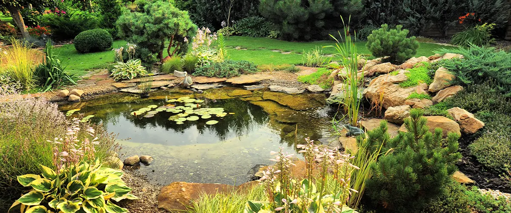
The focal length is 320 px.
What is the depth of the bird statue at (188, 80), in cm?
693.0
